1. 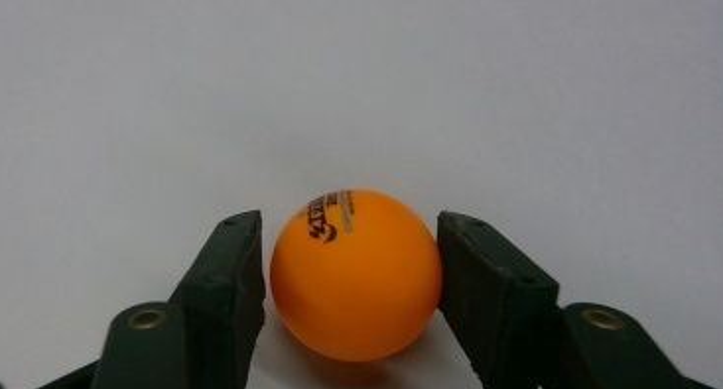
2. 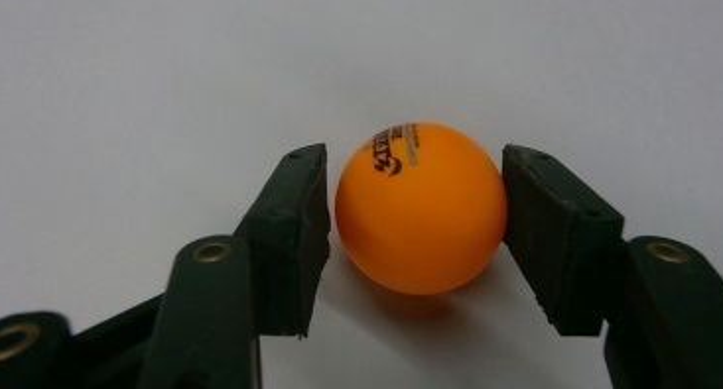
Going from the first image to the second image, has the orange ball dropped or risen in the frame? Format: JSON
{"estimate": "risen"}
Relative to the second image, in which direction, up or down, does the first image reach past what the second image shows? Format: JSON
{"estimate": "up"}
